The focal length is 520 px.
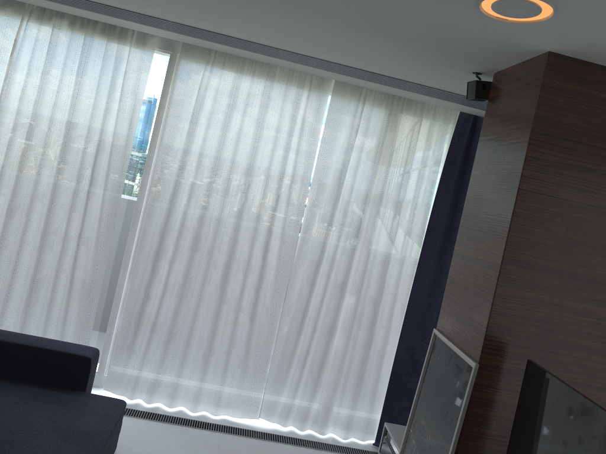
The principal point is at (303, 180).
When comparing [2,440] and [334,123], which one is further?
[334,123]

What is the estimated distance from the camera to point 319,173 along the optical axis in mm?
3801

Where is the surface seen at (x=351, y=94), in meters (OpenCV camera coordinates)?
(0.36, -0.63, 3.83)

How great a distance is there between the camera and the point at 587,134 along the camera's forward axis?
7.28ft

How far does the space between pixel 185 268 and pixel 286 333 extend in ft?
2.88

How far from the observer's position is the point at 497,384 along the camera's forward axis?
2197mm

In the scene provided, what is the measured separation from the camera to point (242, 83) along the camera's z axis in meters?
3.73

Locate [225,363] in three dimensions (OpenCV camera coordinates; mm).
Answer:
(-553, 1314, 3741)

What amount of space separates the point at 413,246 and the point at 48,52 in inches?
116

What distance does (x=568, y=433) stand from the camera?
1.79 m

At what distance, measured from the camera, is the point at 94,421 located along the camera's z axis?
2.76m

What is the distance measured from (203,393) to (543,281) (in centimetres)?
256

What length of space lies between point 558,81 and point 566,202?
512mm

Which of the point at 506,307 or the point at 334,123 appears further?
the point at 334,123

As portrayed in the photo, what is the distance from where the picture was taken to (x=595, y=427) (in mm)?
1675

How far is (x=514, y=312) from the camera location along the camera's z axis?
2198 millimetres

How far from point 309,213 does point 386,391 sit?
145 cm

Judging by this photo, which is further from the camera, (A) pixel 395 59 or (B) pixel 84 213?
(B) pixel 84 213

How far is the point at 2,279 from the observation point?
3661mm

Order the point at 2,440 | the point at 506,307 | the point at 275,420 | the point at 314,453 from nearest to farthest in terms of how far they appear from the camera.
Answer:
the point at 506,307 < the point at 2,440 < the point at 314,453 < the point at 275,420

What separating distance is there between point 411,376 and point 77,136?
2.98 m

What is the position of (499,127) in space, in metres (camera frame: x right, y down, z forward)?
(0.94, -0.25, 2.49)

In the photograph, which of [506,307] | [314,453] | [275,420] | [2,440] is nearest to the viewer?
[506,307]
